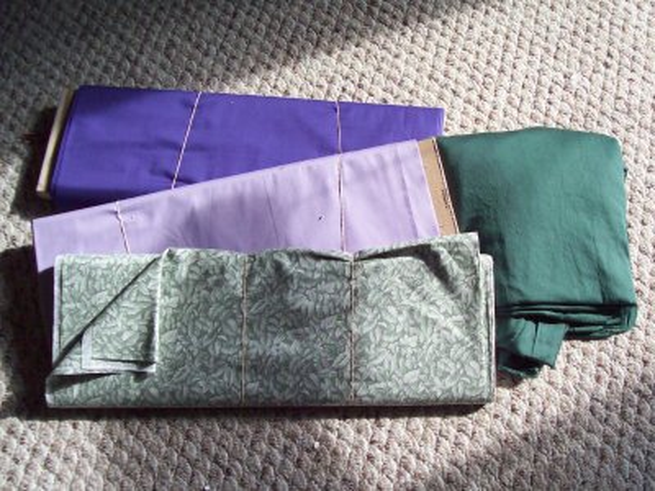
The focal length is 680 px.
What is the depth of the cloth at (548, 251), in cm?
97.2
